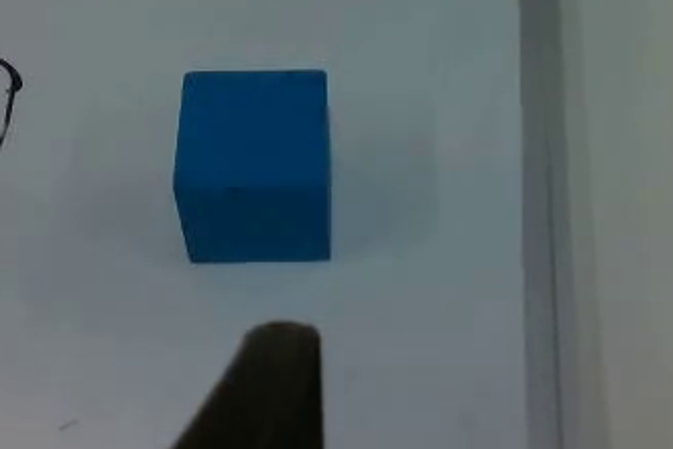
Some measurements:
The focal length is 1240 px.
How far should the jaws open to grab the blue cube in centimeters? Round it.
5

